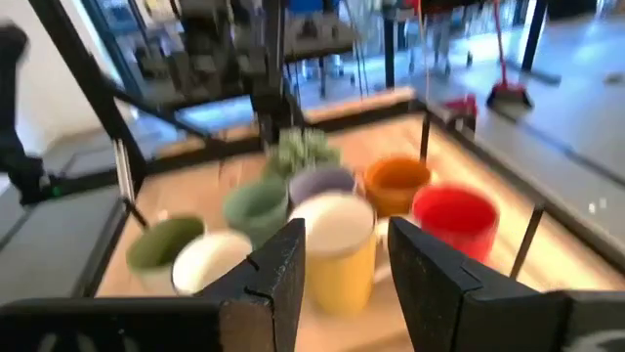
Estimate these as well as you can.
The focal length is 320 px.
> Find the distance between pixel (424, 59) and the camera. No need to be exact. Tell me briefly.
Roughly 3463 millimeters.
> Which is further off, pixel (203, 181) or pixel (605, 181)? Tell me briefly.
Probably pixel (605, 181).
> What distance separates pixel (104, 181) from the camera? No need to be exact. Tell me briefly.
Somewhere near 768 millimeters.
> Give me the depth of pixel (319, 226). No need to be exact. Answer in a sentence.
Its depth is about 344 millimeters.
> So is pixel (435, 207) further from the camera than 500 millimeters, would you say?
no
